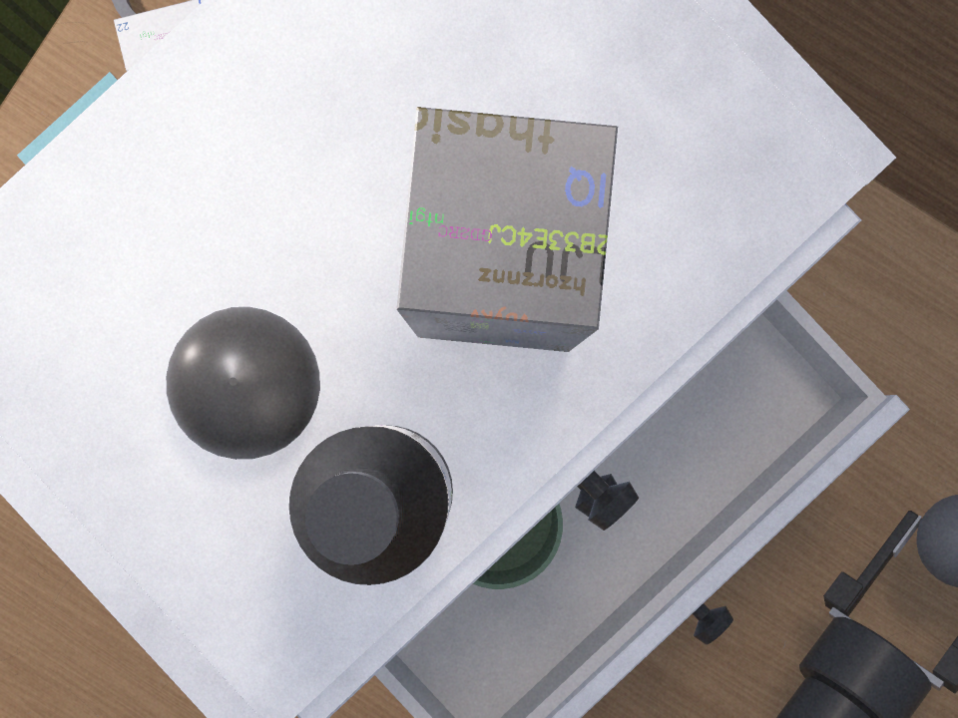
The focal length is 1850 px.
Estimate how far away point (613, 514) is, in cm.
89.5
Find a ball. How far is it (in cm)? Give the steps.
Pixel: (242, 383)
Opposite edges: (208, 314), (276, 451)
Size in the image = sqrt((276 - 208)^2 + (451 - 314)^2) = 153 px
True size: about 6.5 cm
Depth = focal length * true size / size in the image = 1850 * 6.5 / 153 = 78.6 cm
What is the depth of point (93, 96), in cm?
149.6
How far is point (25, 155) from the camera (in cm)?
149.4
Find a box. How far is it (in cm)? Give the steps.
Pixel: (506, 228)
Opposite edges: (405, 220), (605, 240)
Size in the image = sqrt((605 - 405)^2 + (240 - 220)^2) = 201 px
True size: about 6.8 cm
Depth = focal length * true size / size in the image = 1850 * 6.8 / 201 = 62.6 cm
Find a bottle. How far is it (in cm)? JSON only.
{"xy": [370, 503], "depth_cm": 60.5}
